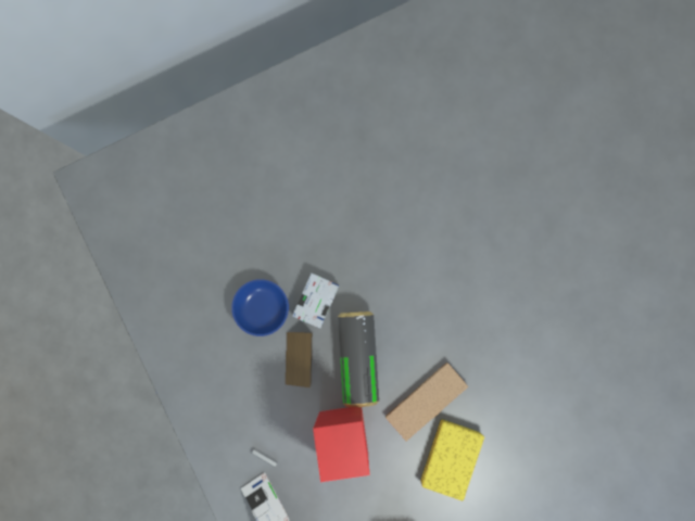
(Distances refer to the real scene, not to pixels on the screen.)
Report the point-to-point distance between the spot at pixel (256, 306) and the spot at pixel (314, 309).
roughly 9.0 cm
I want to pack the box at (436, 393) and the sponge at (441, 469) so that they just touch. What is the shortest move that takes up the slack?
roughly 1.1 cm
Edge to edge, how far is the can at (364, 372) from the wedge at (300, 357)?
roughly 3.9 cm
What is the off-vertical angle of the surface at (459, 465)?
roughly 90°
